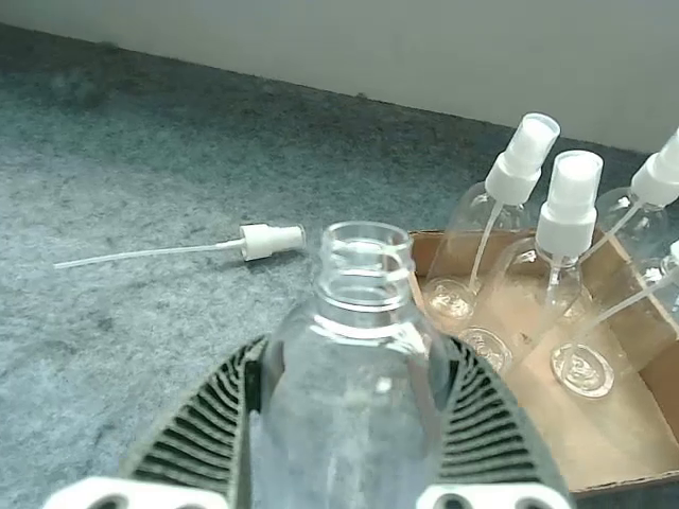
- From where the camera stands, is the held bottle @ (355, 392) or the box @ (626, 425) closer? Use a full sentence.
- Between the box @ (626, 425) and the held bottle @ (355, 392), the nearer to the camera turns out to be the held bottle.
